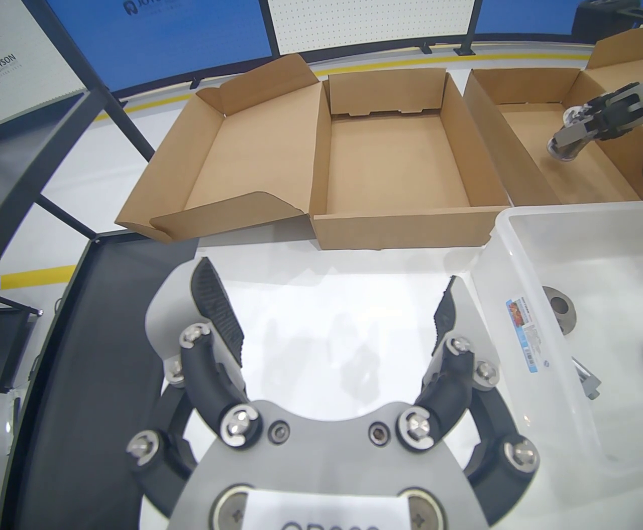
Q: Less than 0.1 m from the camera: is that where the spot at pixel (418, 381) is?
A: no
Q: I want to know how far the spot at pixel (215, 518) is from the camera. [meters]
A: 0.049 m
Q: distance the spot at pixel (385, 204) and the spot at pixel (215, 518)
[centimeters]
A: 34.1 cm
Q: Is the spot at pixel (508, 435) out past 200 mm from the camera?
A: no
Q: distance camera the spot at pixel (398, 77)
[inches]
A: 14.8 in
